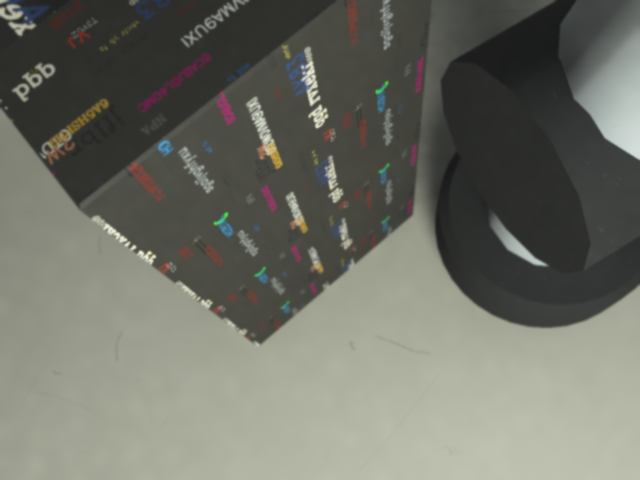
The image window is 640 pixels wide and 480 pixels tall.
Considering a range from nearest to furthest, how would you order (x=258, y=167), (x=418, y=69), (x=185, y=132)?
(x=185, y=132) < (x=258, y=167) < (x=418, y=69)

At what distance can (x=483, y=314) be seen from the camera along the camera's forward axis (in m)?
0.31

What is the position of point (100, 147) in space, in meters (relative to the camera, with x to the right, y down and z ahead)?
(-0.044, -0.019, 0.138)

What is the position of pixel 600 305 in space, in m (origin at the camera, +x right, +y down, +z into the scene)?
(0.112, 0.026, 0.273)

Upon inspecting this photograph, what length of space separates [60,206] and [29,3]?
0.377 ft

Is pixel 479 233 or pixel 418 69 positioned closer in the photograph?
pixel 418 69

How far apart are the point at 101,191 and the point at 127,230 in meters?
0.02

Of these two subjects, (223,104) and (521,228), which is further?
(521,228)

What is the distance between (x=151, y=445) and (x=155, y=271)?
80 millimetres

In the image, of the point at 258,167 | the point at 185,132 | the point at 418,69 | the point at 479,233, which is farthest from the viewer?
the point at 479,233

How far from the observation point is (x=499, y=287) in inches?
10.89

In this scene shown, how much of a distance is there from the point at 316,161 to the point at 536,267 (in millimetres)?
124

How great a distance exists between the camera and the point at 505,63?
0.18m

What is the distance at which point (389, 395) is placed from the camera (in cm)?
30.2

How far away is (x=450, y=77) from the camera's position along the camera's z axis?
20.2 centimetres

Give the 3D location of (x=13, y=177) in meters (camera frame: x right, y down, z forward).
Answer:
(-0.158, -0.032, 0.353)

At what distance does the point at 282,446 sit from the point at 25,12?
20.6cm

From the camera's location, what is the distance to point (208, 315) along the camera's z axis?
1.054 feet

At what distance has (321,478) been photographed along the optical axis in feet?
0.97

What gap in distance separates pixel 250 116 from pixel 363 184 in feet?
0.31

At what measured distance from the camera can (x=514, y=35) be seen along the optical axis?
186 mm

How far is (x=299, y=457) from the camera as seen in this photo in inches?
11.76
